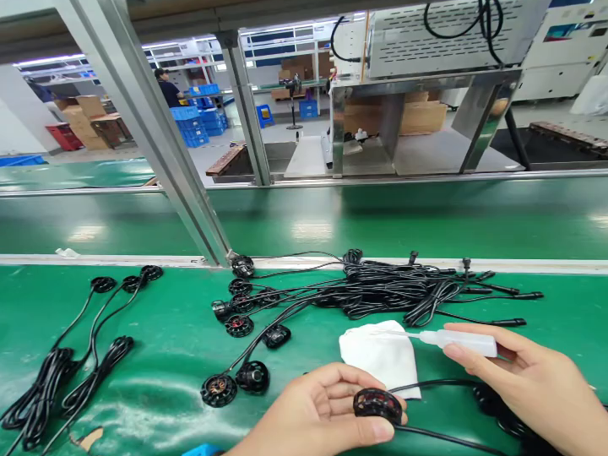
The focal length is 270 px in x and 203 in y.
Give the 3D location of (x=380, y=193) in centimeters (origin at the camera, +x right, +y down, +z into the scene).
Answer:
(23.8, -14.2, 86.9)

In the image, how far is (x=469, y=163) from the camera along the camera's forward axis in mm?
799

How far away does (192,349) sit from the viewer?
34.6 cm

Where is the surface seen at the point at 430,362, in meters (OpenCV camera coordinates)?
(0.148, 0.211, 0.314)

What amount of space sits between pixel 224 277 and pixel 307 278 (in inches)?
6.16

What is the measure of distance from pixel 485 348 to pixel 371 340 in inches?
4.84

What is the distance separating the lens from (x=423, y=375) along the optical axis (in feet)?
0.98

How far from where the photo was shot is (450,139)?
45.90 inches

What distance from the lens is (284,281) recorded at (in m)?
0.46

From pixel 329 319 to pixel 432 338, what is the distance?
15.2 cm

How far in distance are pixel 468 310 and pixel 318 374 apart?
266mm

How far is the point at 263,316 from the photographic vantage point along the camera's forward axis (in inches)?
15.47

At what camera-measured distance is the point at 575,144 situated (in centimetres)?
101.6

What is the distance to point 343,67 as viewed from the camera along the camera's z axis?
920 mm

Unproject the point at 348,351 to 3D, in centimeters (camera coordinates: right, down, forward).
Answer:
(5.3, 20.3, 32.1)

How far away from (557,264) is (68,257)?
963mm

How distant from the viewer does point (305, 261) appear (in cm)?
49.0
